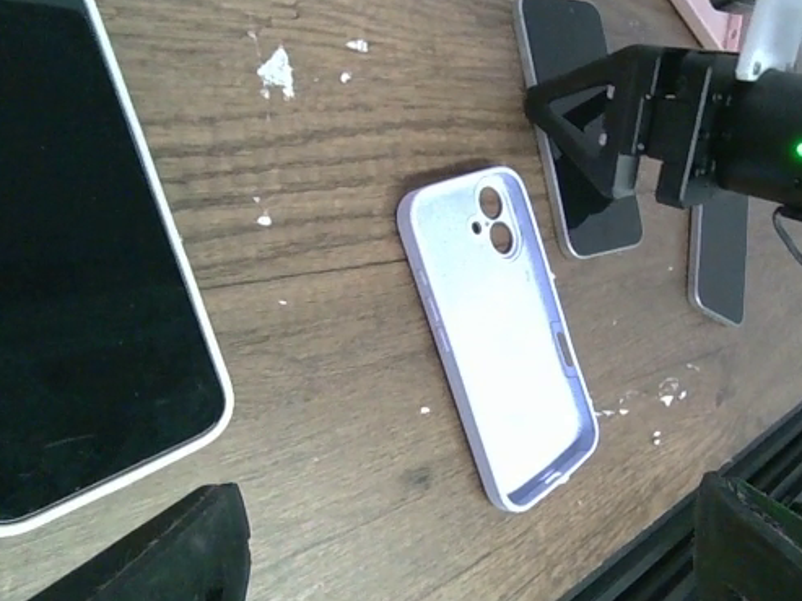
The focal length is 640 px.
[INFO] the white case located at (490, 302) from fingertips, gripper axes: 1.0 cm to the right; 6.1 cm down; 19.8 cm forward
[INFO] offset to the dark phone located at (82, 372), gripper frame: 10.8 cm to the left; 2.4 cm down; 7.7 cm forward
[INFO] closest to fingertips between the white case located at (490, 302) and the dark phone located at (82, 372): dark phone
